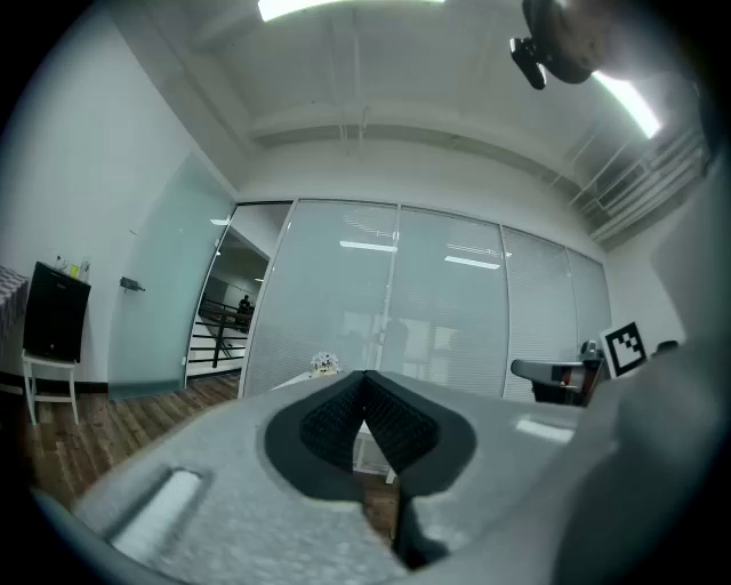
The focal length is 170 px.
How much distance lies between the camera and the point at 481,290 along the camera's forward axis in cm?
129.6

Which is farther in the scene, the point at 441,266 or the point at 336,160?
the point at 336,160

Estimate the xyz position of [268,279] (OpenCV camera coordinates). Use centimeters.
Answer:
(-86.2, -9.0, 143.5)

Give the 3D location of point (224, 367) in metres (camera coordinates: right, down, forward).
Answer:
(-2.362, 1.316, 2.283)

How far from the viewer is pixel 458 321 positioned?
1.246 meters

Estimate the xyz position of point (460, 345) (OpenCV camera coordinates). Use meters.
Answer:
(0.740, 0.435, 1.195)

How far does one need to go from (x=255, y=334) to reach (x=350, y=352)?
0.837 metres

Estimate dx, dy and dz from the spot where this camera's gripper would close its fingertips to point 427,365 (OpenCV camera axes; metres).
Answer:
(0.458, 0.509, 1.066)

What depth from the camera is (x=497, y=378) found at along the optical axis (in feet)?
3.598

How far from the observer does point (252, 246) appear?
2.144m

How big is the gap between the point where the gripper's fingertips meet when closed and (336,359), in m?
1.040

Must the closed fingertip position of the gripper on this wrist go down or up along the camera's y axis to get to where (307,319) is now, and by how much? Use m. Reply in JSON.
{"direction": "down", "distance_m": 0.187}

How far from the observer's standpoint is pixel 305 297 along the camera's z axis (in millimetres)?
1377

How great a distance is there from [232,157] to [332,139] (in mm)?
1344

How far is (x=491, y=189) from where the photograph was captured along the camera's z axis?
5.103 ft

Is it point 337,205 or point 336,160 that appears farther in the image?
point 336,160

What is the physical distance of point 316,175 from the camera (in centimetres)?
172.4

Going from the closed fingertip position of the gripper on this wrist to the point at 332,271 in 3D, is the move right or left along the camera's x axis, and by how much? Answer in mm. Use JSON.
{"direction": "left", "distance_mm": 275}

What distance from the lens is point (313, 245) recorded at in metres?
1.498

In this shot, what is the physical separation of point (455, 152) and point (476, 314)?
2061 mm

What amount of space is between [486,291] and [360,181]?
1.636 m

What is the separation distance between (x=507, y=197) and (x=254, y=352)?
3074 mm

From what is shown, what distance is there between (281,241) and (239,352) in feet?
10.163

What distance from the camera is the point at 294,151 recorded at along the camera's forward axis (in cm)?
190.3

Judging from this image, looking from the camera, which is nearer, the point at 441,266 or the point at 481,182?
the point at 441,266

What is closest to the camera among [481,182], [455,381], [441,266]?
[455,381]

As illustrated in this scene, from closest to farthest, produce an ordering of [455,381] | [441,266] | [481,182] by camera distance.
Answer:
[455,381], [441,266], [481,182]
